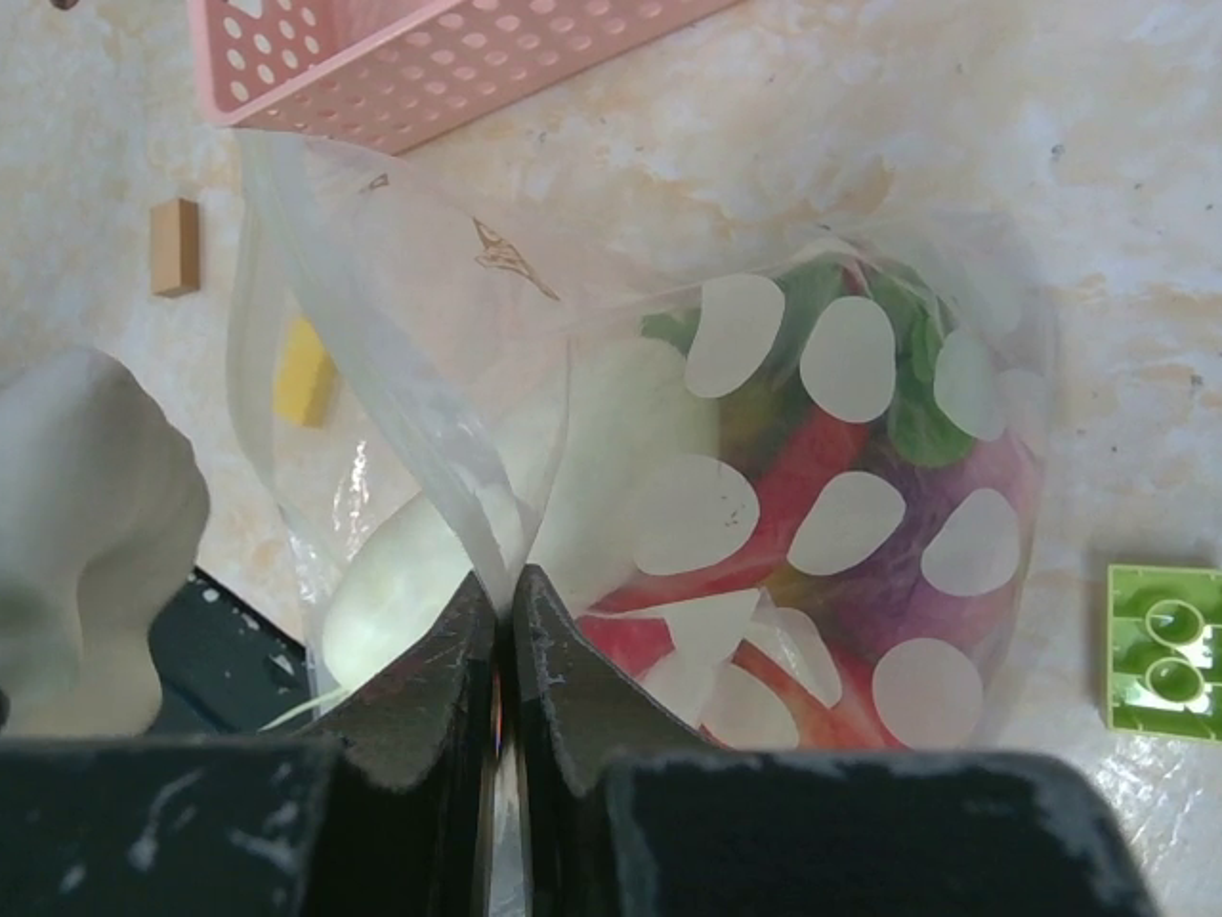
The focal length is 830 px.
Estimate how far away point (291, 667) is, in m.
0.412
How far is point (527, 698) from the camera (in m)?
0.088
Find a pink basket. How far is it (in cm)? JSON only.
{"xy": [363, 71], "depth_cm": 31.5}
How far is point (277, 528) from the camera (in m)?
0.423
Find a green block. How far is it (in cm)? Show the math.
Location: (1179, 610)
Edges: (1176, 735), (1178, 567)
Size in pixels = sqrt((1178 - 1176)**2 + (735 - 567)**2) = 168 px
Physical size ~ 4.7 cm
Depth = focal length * physical size / size in pixels = 830 * 4.7 / 168 = 23.2 cm
